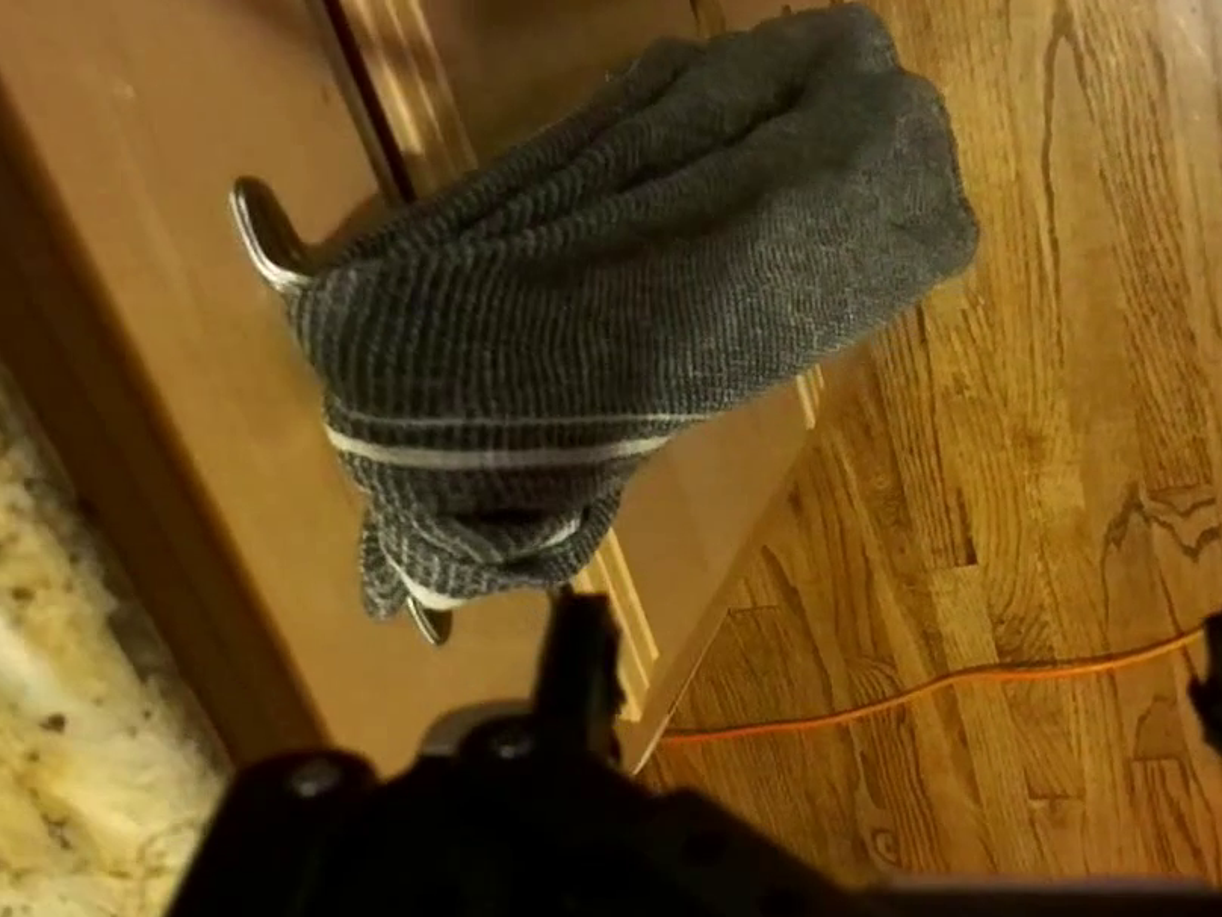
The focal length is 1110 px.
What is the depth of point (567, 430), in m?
0.30
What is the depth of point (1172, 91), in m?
0.90
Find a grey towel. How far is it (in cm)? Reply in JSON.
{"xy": [719, 224], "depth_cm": 37.1}
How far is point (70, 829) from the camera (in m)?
0.20
